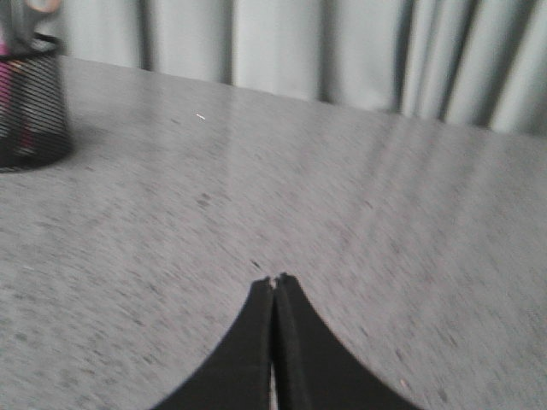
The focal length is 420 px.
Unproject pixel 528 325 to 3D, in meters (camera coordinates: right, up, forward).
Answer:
(0.142, -0.073, 0.238)

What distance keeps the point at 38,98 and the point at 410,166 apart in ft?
1.106

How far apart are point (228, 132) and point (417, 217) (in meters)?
0.223

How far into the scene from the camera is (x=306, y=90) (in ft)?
1.944

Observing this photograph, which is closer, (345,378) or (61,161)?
(345,378)

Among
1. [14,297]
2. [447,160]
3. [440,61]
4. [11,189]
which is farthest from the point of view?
[440,61]

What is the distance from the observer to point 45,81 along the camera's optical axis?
341mm

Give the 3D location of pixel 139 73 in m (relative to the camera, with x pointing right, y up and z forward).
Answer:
(-0.205, 0.185, 0.630)

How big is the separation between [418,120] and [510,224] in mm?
239

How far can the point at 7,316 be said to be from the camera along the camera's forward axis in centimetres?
21.7

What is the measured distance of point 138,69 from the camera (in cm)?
64.4

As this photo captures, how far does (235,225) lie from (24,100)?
0.199 meters

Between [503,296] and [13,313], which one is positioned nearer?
[13,313]

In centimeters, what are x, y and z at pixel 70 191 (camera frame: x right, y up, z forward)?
(-16.0, 0.4, 32.8)

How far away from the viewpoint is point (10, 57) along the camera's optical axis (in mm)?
311

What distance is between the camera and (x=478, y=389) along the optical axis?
0.653 feet

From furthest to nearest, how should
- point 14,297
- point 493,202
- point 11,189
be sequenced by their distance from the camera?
point 493,202
point 11,189
point 14,297

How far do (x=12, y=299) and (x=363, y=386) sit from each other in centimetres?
22.7

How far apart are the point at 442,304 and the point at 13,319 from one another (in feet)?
0.770

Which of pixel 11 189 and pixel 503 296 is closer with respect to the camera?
pixel 503 296

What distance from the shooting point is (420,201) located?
355 millimetres

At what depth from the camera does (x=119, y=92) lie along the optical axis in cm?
54.5

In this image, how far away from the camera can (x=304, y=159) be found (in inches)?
16.18
